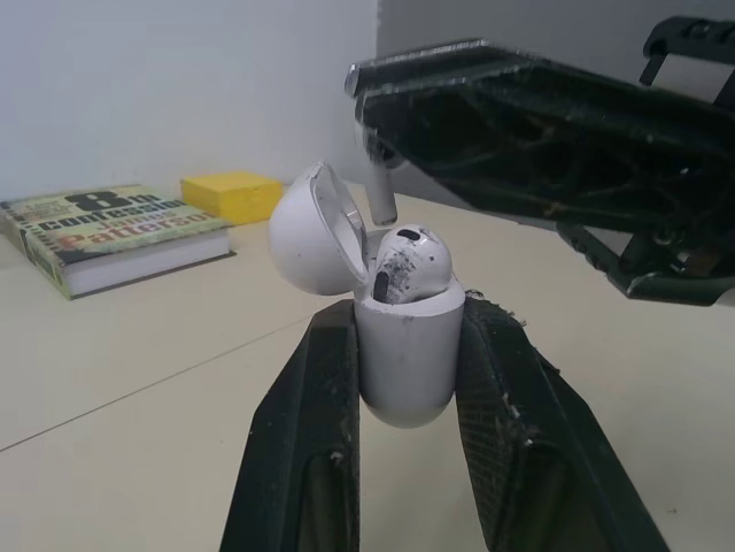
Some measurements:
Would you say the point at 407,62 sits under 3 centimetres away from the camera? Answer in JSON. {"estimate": false}
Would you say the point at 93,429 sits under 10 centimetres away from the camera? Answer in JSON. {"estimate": false}
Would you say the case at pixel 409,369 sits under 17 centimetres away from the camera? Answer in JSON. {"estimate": true}
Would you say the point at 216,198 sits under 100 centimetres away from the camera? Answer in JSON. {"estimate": true}
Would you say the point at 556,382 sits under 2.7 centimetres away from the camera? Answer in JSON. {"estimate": false}
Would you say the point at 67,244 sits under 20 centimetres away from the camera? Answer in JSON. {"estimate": false}
